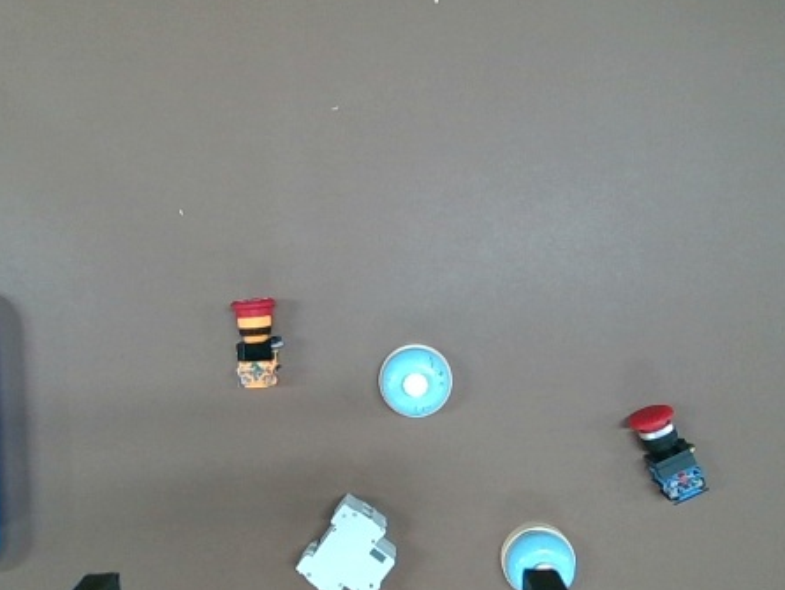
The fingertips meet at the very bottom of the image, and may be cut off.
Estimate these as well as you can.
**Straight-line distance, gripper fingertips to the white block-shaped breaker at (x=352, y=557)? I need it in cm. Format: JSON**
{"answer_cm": 44.3}

